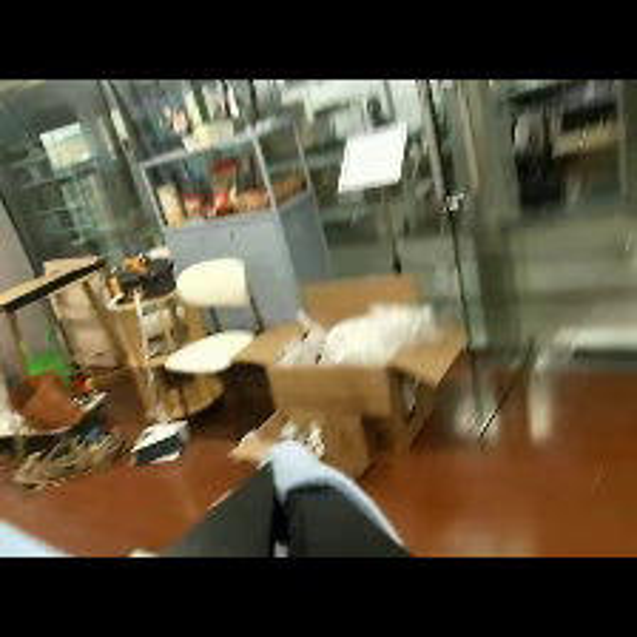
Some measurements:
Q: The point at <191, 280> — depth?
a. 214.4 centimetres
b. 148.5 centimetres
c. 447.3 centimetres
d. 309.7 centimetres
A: d.
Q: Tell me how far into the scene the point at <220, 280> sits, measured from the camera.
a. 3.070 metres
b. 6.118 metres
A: a.
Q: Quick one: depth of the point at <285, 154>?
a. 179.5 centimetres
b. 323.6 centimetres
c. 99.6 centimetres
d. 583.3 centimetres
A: b.
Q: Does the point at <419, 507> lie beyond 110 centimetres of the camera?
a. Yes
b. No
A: a.
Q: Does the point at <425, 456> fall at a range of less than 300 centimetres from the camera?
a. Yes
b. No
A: a.
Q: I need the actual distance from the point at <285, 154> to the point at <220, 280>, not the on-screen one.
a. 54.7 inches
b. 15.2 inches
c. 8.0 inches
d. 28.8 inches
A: d.
